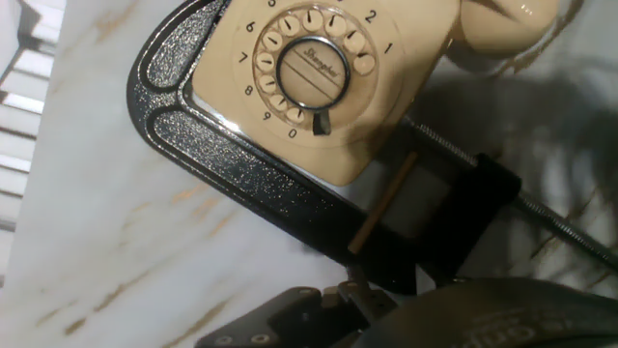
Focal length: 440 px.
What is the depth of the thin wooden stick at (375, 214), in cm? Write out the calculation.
True size: about 9.4 cm
Opposite edges: (351, 252), (415, 154)
Size in pixels = sqrt((415 - 351)^2 + (252 - 154)^2) = 117 px
Distance = focal length * true size / size in pixels = 440 * 9.4 / 117 = 35.4 cm
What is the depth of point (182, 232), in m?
0.347
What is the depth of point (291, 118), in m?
0.291
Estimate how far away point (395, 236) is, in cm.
35.7
